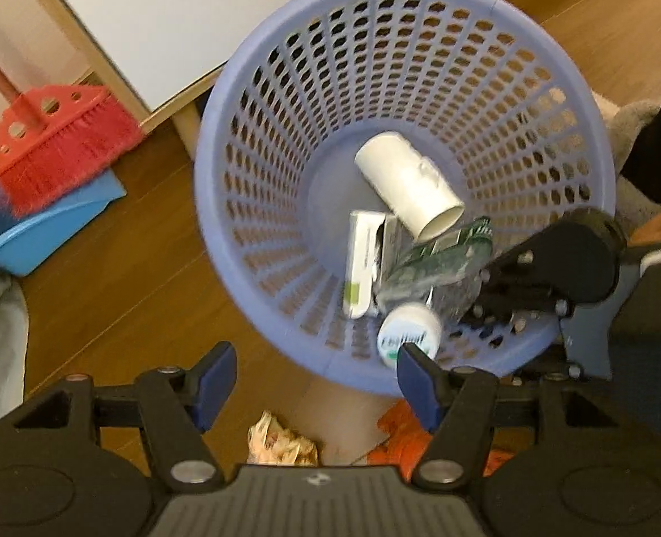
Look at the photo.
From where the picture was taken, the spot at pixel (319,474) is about 6 cm away.
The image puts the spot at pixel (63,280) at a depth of 52 cm.
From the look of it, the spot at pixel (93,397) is 8 cm from the camera.
